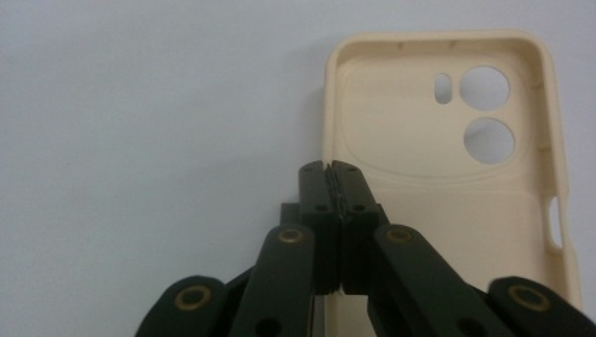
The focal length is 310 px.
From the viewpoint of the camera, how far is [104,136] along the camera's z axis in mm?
118

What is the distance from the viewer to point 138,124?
0.121m

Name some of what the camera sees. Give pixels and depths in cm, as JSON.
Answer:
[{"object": "case", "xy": [435, 204], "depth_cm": 9.7}]

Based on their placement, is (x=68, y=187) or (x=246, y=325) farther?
(x=68, y=187)

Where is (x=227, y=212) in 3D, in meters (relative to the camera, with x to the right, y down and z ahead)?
(-0.027, 0.017, 0.118)

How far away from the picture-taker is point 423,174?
9.8 cm

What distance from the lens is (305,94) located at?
134 millimetres

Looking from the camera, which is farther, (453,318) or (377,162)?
(377,162)

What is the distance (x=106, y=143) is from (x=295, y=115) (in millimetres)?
76

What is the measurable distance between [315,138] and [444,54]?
5.6 centimetres

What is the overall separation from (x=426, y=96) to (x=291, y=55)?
0.214 ft

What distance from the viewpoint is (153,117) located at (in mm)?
123

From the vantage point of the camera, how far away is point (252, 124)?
0.128m

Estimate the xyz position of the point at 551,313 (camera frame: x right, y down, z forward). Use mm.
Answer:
(43, 25, 52)

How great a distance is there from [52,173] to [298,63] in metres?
0.107

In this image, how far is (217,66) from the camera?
13.2cm

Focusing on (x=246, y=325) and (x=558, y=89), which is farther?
(x=558, y=89)

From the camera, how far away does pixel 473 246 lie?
0.311 ft
